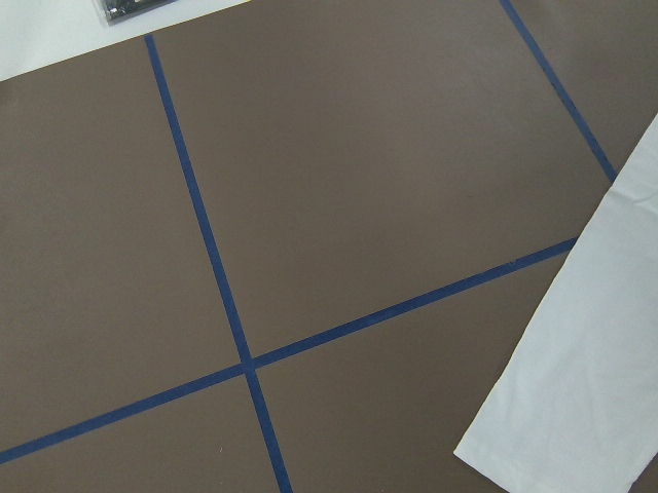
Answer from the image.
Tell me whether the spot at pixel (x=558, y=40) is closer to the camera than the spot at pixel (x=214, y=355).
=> Nope
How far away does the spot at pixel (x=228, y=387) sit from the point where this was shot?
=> 16.9 in
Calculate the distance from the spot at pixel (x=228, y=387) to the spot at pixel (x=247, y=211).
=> 6.7 in
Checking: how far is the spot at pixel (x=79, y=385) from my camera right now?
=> 17.1 in
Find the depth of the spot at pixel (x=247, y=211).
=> 18.9 in
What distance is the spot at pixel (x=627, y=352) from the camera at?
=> 16.7 in
